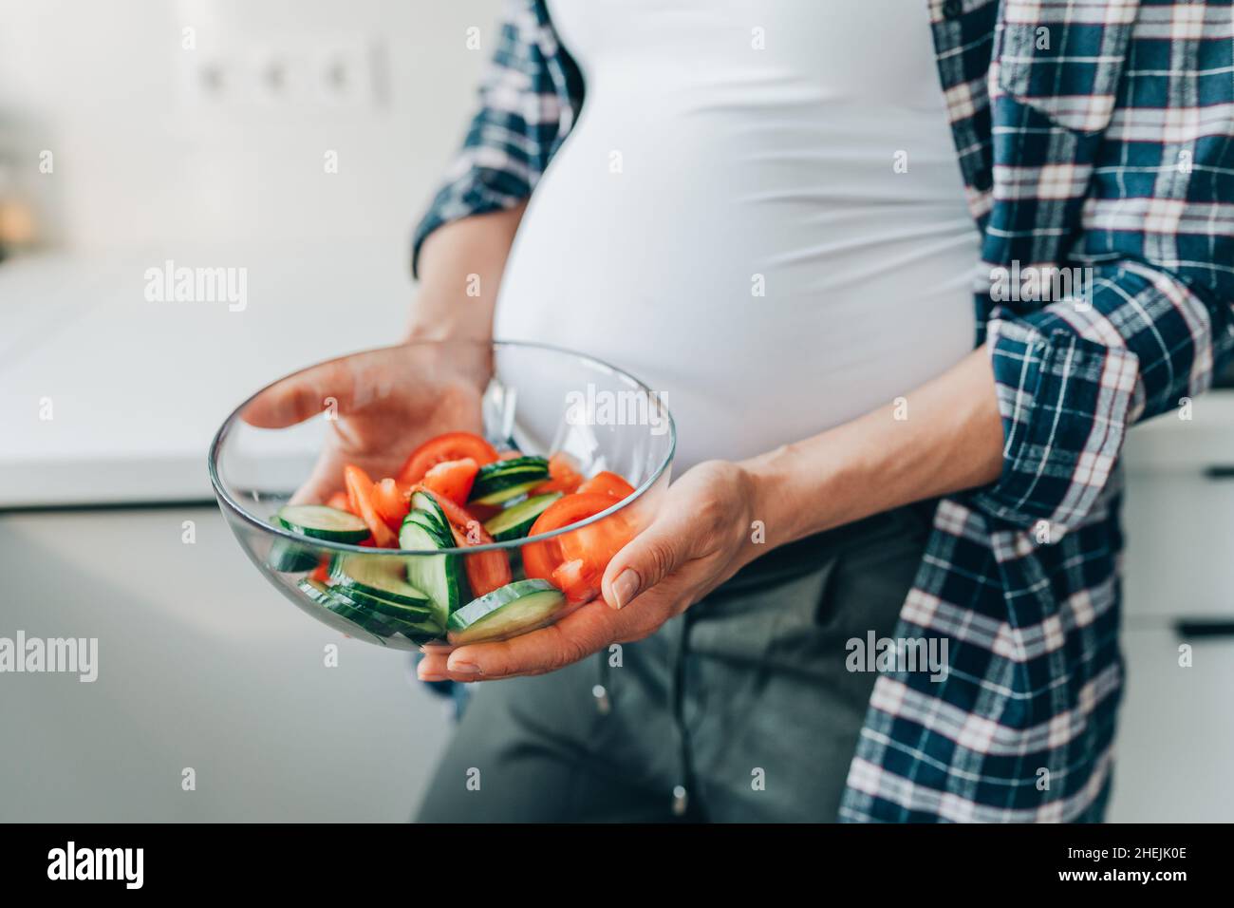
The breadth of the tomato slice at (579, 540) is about 5 cm.
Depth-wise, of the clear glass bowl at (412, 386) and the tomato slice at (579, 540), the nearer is the tomato slice.
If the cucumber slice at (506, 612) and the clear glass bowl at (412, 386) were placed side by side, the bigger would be the clear glass bowl.
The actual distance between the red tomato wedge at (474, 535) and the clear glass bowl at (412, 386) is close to 16 cm.
